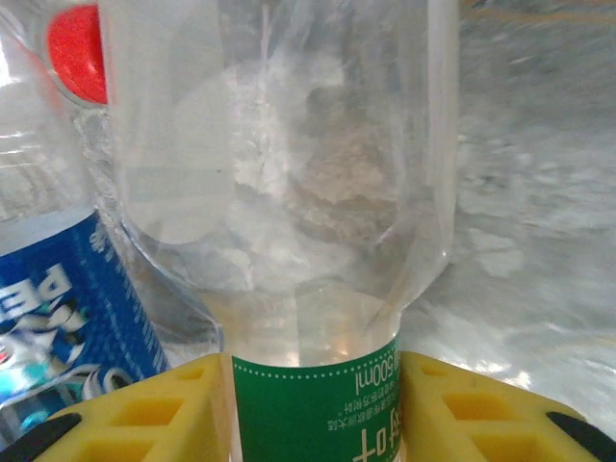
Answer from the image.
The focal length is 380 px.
The camera depth at the surface at column 459, row 295 is 11.6 cm.
The surface at column 381, row 142 has a depth from the camera of 11.8 cm.
The surface at column 87, row 255 sits 10.2 cm from the camera.
Comparing how far the surface at column 157, row 231 and the surface at column 461, row 53 are from the camera, the nearer is the surface at column 461, row 53.
